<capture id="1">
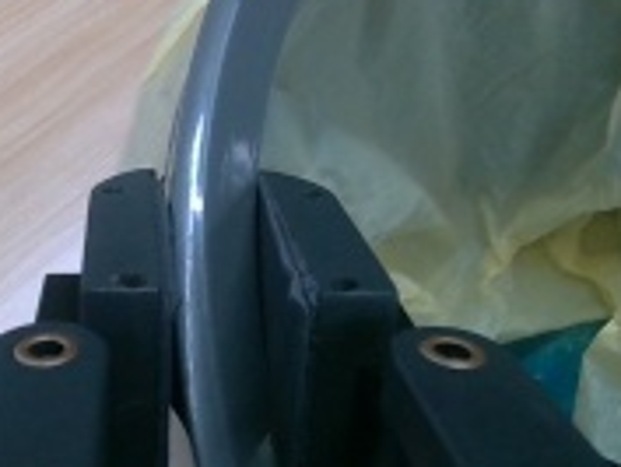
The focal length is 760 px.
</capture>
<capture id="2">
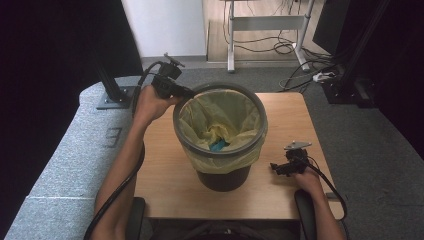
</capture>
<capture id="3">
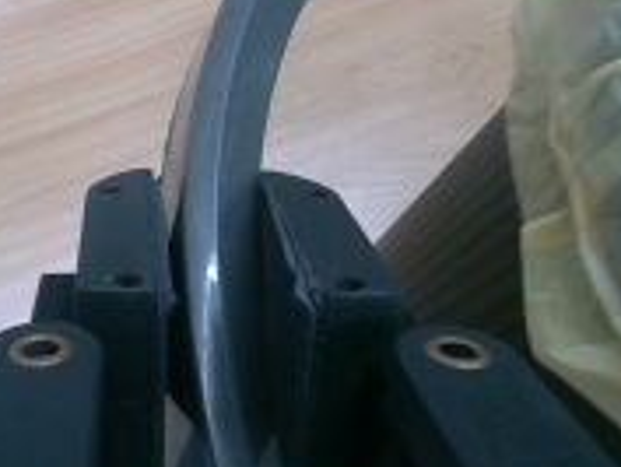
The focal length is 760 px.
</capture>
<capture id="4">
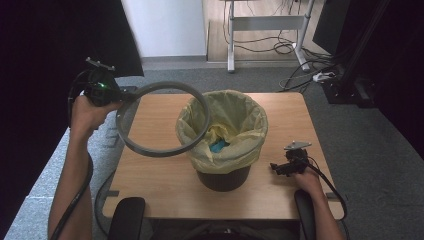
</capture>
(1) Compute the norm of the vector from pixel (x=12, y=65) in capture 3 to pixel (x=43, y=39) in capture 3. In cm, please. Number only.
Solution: 2.9
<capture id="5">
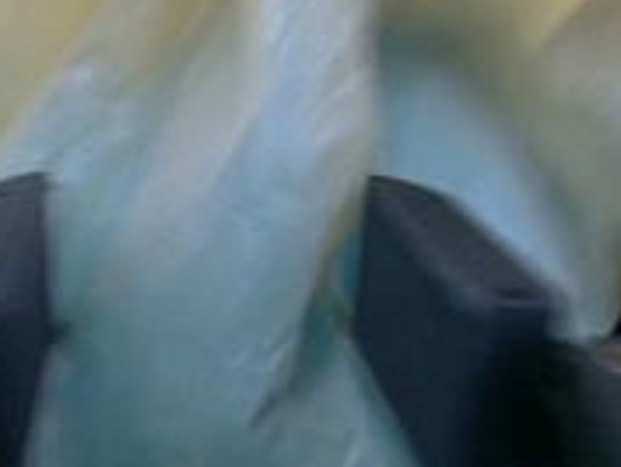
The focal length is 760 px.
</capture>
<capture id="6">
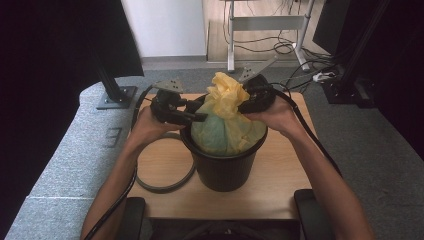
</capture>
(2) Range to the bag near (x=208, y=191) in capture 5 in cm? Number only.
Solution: 10.7
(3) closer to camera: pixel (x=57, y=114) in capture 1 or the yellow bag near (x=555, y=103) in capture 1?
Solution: yellow bag near (x=555, y=103) in capture 1
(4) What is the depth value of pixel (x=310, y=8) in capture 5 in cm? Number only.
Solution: 10.5
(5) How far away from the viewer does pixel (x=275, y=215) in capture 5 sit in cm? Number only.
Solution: 10.5
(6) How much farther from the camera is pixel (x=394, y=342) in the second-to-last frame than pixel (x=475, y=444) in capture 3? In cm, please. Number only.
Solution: 3.1
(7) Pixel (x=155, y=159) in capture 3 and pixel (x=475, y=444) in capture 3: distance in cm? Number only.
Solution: 41.6
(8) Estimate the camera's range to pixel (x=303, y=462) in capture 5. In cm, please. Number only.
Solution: 11.0
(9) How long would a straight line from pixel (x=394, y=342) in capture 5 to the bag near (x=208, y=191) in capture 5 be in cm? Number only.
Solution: 3.2
